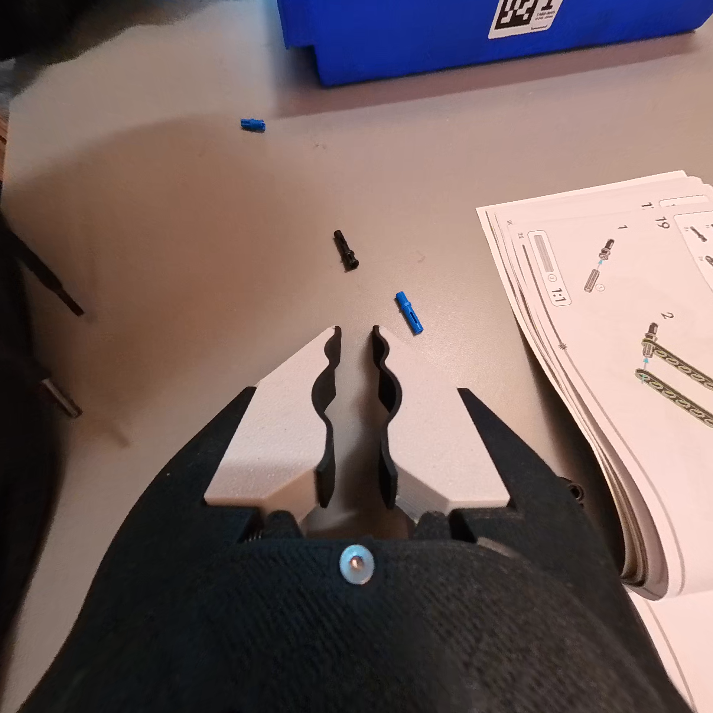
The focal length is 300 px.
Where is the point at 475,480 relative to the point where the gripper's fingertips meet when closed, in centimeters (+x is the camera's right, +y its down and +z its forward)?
(2.7, 4.2, -8.5)

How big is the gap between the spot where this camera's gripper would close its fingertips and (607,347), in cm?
12.0

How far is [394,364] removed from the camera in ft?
0.34

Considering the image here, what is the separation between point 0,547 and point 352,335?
0.571ft

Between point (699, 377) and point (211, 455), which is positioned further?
point (699, 377)

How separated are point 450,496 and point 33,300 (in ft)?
0.77

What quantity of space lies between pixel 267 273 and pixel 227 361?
0.174 ft

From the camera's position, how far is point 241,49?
0.22 metres

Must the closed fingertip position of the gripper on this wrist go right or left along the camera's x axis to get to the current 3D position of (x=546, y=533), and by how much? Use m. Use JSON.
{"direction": "right", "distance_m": 0.037}

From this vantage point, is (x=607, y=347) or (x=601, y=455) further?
(x=607, y=347)

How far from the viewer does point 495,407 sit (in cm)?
14.3

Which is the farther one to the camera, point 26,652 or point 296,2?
point 296,2

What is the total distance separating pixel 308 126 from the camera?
19.7 centimetres

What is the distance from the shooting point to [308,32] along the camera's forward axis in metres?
0.17

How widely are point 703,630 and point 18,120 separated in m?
0.46

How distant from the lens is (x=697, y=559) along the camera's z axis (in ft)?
0.33

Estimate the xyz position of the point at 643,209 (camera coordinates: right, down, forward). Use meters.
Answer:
(0.164, -0.084, 0.170)

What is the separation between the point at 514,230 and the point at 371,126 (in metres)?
0.12

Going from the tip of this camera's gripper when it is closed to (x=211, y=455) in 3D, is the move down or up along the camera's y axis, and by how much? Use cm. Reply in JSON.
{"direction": "down", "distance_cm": 3.8}

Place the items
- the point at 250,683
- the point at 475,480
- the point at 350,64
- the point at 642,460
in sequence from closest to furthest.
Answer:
the point at 250,683
the point at 475,480
the point at 642,460
the point at 350,64

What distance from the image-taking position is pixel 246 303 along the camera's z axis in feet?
0.53

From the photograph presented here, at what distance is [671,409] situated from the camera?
123mm

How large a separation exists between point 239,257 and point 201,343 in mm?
53

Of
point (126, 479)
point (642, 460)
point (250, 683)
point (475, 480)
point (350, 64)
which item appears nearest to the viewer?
point (250, 683)

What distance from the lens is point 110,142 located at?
19.7 cm

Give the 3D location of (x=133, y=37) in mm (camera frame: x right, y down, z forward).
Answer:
(-168, -241, 226)

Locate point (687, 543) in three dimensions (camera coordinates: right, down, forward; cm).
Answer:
(11.2, 6.3, 10.1)
